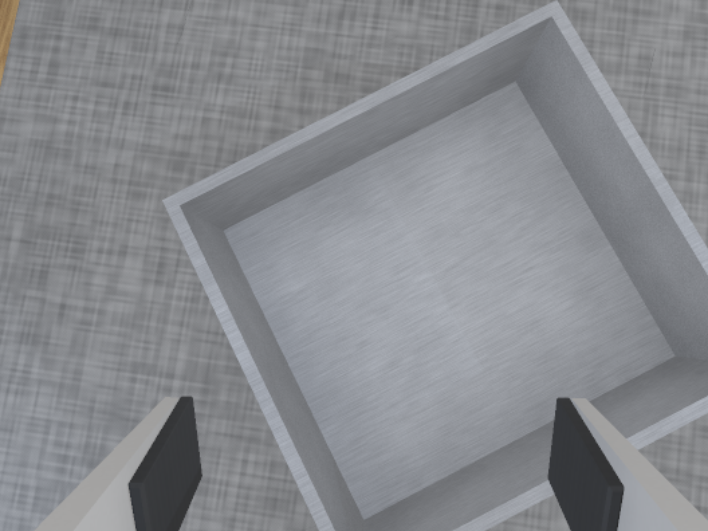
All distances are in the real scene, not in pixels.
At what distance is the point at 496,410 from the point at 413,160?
122mm

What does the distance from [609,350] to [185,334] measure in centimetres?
19.6

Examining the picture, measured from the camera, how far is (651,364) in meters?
0.24

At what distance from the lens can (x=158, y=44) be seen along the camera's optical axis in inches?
10.85

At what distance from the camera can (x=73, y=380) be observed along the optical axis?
0.26 metres

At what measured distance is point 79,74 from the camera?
27.6cm

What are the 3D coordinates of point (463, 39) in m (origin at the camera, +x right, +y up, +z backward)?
(0.054, 0.112, -0.268)

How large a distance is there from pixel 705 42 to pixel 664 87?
31 millimetres

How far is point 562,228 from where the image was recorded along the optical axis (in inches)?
9.97

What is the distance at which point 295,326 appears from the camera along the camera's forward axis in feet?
0.84

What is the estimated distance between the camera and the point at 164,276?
10.37 inches

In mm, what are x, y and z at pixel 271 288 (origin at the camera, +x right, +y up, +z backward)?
(-39, -11, -257)

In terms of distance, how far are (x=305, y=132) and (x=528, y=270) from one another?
12.2cm

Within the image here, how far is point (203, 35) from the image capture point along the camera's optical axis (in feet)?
0.90

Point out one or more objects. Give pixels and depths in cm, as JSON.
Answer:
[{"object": "bin", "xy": [461, 291], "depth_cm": 25.3}]
